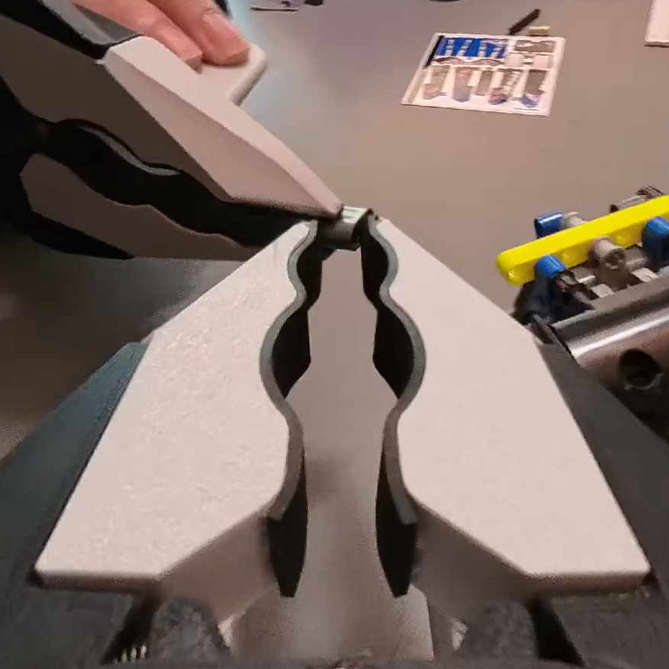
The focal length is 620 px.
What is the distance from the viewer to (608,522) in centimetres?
7.0

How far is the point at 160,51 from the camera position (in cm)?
14.4

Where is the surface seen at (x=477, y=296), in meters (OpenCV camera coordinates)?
(0.024, -0.007, 0.104)

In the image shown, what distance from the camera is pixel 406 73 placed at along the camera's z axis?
1.166 feet

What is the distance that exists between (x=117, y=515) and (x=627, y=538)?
0.056 metres

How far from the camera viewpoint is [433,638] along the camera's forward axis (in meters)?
0.173

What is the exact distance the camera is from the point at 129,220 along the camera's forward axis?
0.171 meters

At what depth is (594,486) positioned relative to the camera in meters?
0.074

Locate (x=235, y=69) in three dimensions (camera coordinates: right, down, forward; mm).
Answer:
(-28, -76, 169)

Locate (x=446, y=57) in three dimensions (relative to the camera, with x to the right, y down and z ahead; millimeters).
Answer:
(68, -169, 360)

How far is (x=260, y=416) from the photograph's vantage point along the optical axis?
8.3 cm

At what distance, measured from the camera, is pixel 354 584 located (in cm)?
18.5

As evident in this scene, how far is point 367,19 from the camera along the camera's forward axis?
0.405m
